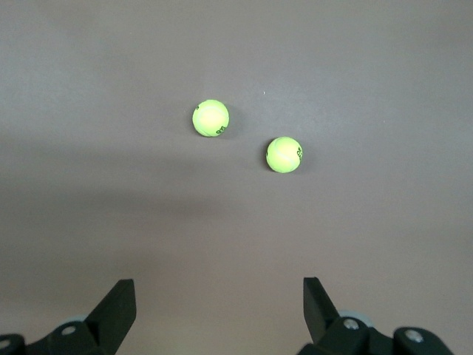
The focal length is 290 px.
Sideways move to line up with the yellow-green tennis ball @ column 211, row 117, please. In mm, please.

The side-to-side move that centers the gripper on the yellow-green tennis ball @ column 211, row 117 is 34 mm to the left.

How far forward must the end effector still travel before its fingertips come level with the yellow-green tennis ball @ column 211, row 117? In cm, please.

In the gripper's forward direction, the gap from the tips to the yellow-green tennis ball @ column 211, row 117 measures 36.1 cm.

